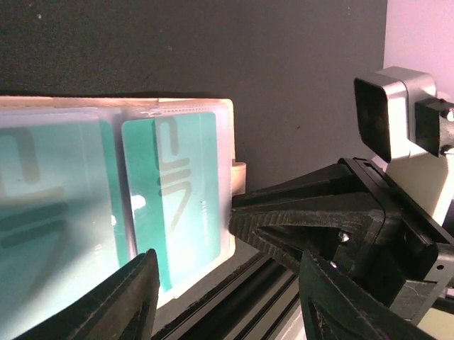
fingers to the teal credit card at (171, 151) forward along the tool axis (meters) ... 0.05
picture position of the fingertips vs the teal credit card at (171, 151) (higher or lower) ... lower
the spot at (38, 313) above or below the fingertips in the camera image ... below
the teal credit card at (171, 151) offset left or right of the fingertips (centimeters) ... left: 3
